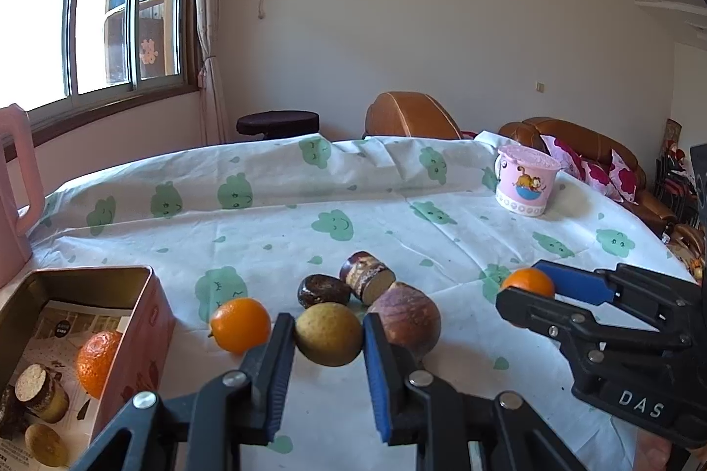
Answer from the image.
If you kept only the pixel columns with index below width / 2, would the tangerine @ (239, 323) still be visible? yes
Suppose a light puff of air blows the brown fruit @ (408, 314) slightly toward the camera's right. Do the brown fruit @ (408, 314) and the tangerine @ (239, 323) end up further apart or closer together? further apart
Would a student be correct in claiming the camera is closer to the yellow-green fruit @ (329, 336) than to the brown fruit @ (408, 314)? yes
